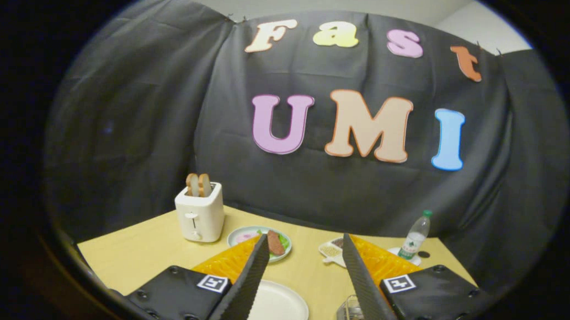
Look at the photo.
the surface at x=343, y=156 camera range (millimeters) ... 692
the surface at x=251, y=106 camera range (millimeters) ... 799
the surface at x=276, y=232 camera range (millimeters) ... 581
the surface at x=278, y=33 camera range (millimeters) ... 727
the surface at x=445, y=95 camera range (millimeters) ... 506
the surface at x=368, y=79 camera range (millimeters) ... 621
